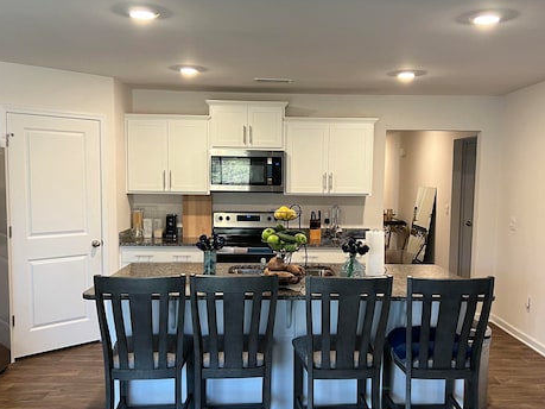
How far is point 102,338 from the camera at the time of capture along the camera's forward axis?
2524mm

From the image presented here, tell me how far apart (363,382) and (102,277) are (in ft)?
5.07

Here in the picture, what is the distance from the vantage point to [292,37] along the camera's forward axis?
3236mm

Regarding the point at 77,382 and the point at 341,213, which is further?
the point at 341,213

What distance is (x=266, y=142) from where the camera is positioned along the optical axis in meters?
4.99

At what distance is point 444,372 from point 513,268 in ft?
9.15

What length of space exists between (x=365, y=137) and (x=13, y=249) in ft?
10.7

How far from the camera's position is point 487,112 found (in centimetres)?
537

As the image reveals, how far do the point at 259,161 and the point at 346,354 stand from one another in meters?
2.77

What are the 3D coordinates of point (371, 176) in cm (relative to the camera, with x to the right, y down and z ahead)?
(97, -27, 510)

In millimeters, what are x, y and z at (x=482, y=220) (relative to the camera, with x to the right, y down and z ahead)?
(2198, 169, 5375)

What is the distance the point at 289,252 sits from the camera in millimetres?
3169

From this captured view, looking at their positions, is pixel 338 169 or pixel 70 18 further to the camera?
pixel 338 169

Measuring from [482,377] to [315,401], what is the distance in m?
1.10

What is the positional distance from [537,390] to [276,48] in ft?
9.86

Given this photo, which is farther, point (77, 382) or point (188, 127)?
point (188, 127)

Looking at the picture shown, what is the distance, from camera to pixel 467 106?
5.36 metres

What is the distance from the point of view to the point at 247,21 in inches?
116

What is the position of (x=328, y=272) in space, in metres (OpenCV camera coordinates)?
(0.36, 0.44, 3.34)

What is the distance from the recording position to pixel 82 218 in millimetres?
4521

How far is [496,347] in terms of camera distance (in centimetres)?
453

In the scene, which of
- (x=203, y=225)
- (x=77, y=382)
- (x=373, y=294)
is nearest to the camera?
(x=373, y=294)

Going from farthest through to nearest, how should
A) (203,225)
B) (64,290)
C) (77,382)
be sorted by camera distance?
(203,225) → (64,290) → (77,382)
